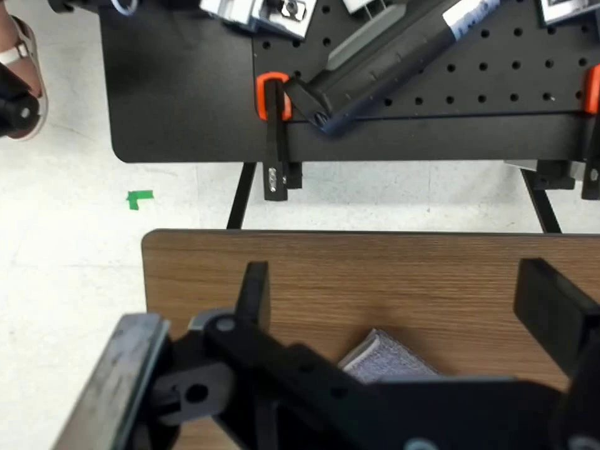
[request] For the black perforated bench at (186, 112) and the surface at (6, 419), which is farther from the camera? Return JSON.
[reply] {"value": "surface at (6, 419)"}
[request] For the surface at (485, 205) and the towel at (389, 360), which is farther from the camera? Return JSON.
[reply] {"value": "surface at (485, 205)"}
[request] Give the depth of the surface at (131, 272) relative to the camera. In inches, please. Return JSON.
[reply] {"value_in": 58.5}
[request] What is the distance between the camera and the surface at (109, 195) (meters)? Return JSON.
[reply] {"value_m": 1.446}
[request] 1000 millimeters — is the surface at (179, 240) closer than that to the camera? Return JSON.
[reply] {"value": true}
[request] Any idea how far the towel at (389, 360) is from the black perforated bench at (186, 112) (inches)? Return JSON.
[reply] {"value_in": 13.1}
